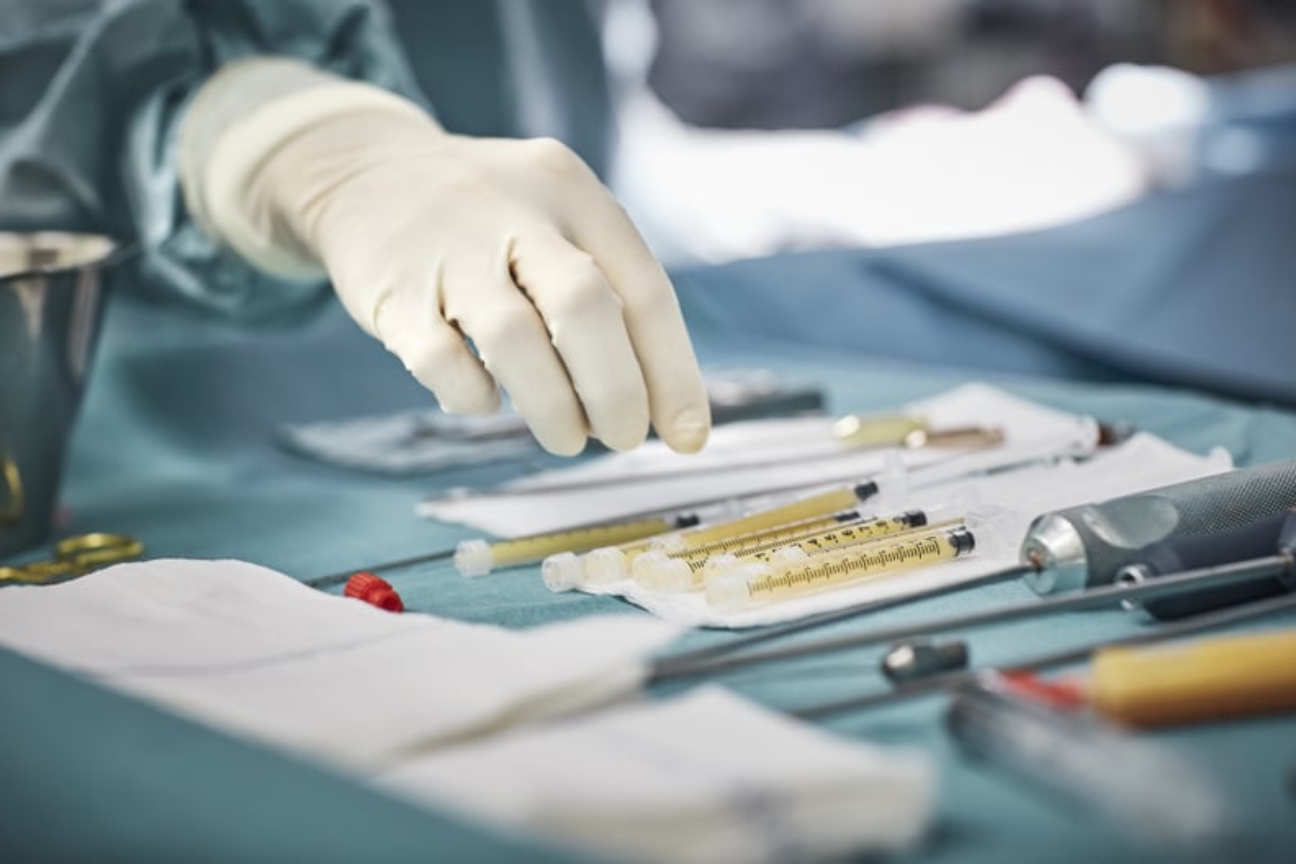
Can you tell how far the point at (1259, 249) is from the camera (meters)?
Roughly 1.011 m from the viewpoint.
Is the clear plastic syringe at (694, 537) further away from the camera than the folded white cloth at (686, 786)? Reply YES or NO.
YES
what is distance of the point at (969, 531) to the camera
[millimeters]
The point at (969, 531) sits about 654 mm away.
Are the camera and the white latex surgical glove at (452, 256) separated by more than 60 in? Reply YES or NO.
NO
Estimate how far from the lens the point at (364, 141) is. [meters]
0.790 m from the camera.
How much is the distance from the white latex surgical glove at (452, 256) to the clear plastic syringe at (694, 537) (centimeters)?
It comes to 11.5 cm.
